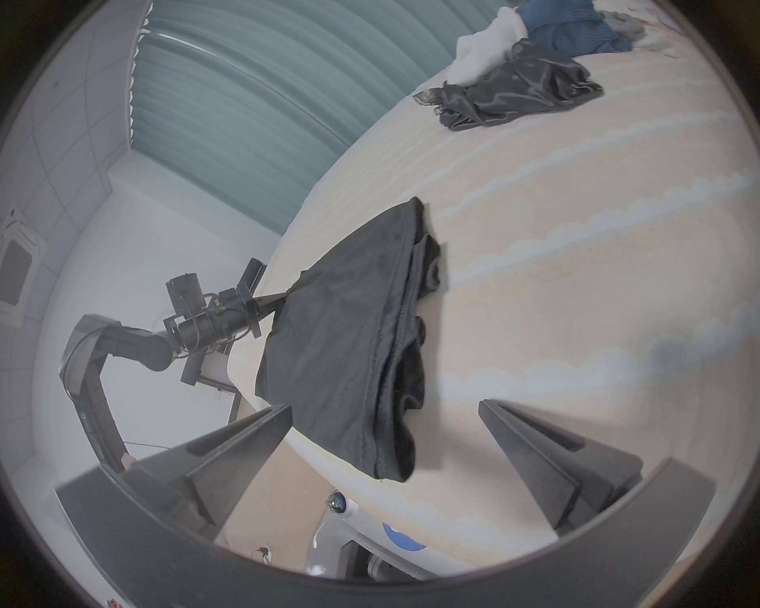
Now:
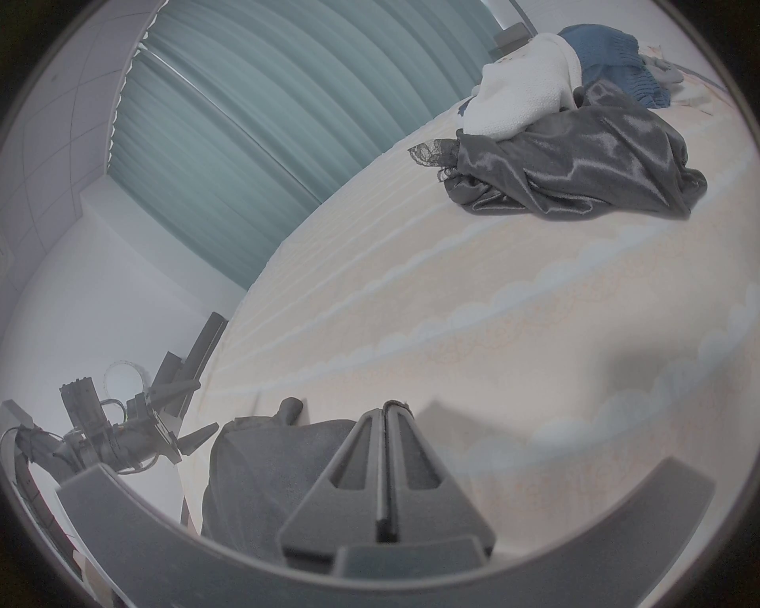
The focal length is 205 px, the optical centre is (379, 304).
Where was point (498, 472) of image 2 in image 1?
[443, 217]
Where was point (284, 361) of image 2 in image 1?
[335, 238]
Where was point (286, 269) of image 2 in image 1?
[327, 197]
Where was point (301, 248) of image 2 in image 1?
[338, 181]
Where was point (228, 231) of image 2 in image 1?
[262, 181]
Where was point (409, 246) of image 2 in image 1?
[417, 154]
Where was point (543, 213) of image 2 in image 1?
[483, 123]
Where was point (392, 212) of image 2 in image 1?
[409, 139]
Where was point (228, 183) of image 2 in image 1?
[258, 136]
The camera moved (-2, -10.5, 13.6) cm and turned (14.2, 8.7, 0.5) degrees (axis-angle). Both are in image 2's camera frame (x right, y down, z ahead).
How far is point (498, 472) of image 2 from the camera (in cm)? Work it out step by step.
Match in image 1: (443, 217)
Lens distortion: too large to triangulate
Estimated depth ≈ 6.3 cm
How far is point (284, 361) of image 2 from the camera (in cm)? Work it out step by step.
Match in image 1: (335, 238)
Lens distortion: too large to triangulate
Estimated depth ≈ 24.7 cm
